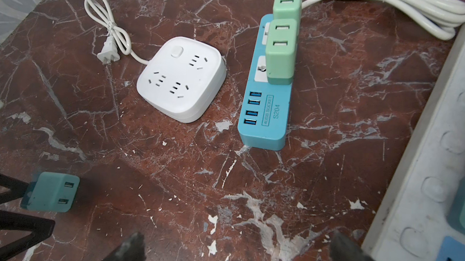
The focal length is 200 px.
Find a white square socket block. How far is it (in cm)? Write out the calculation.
Location: (181, 79)
Endpoints: (161, 111), (203, 43)
Size in pixels = √((203 - 161)² + (111 - 43)²) = 80 px
True size ≈ 10.1 cm
Depth = focal length · true size / size in pixels = 200 · 10.1 / 80 = 25.2 cm
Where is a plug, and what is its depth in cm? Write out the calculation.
Location: (50, 196)
Endpoints: (26, 189), (75, 195)
Size in pixels = √((75 - 26)² + (195 - 189)²) = 49 px
True size ≈ 5.8 cm
Depth = focal length · true size / size in pixels = 200 · 5.8 / 49 = 23.7 cm
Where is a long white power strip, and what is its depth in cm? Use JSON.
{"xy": [448, 134], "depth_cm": 16.5}
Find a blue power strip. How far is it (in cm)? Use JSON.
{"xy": [265, 116], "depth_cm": 20.4}
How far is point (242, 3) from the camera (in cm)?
32.0
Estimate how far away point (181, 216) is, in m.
0.214
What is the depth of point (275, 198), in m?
0.202
